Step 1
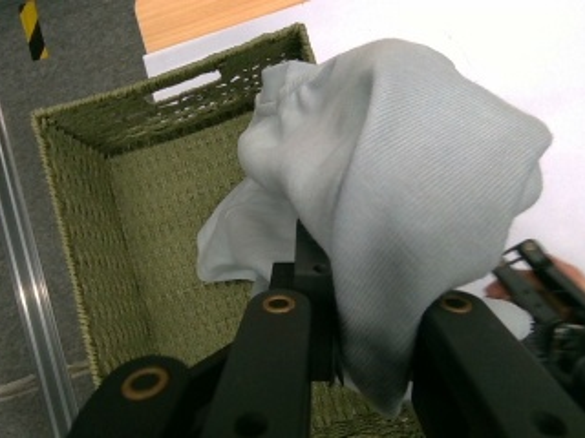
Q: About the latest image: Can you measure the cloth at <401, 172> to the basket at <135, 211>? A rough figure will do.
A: 432 mm.
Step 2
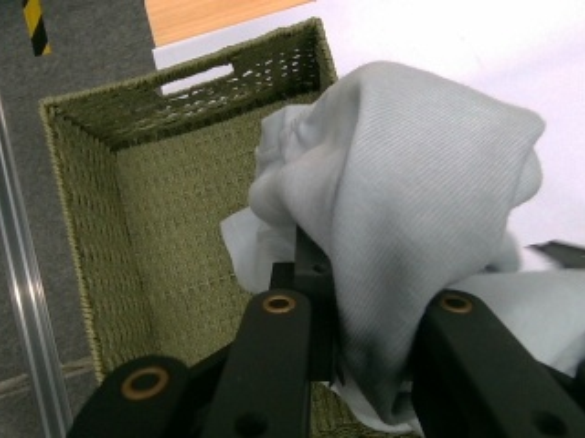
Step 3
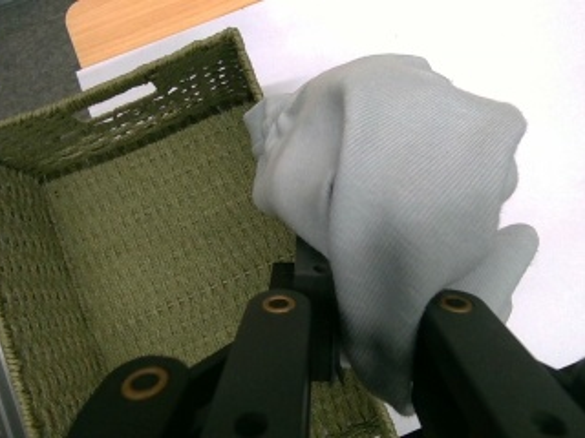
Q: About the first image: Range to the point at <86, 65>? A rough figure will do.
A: 1190 mm.
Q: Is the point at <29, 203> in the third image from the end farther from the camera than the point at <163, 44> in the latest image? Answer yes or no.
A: Yes.
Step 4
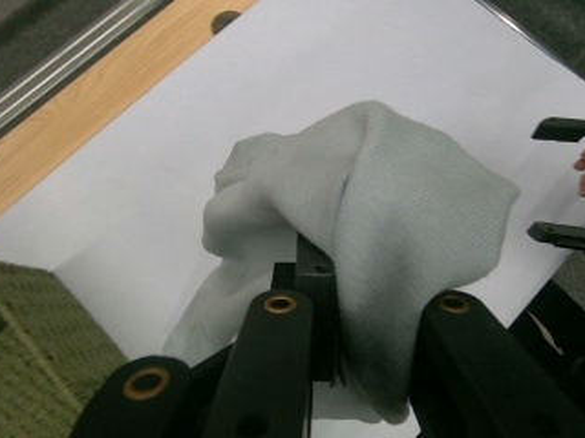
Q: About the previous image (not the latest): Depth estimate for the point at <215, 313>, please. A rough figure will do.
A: 411 mm.
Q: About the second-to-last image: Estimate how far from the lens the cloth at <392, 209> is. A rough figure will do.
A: 74 mm.
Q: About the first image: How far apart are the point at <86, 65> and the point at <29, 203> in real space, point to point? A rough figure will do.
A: 444 mm.
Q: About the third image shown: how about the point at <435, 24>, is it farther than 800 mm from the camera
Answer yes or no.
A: No.
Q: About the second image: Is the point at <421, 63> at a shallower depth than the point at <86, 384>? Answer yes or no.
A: Yes.
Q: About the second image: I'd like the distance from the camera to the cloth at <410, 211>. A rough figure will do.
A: 73 mm.
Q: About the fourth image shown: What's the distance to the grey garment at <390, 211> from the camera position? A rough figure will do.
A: 74 mm.
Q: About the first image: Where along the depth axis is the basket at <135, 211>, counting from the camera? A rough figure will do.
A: 456 mm.
